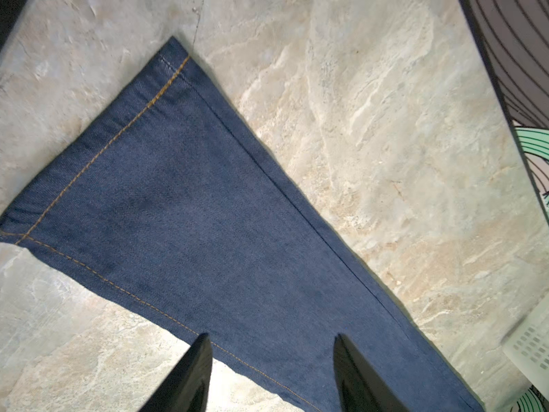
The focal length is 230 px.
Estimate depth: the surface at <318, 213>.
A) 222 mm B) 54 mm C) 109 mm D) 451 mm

A)

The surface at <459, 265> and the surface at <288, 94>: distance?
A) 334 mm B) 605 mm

A)

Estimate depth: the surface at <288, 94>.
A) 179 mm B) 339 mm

A)

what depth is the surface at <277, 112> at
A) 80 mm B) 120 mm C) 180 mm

C)

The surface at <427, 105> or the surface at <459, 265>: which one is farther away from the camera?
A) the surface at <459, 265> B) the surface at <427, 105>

A)

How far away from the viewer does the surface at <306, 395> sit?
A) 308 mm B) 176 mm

A)

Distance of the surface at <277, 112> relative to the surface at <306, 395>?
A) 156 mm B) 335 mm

B)

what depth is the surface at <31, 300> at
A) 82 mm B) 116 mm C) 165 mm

C)

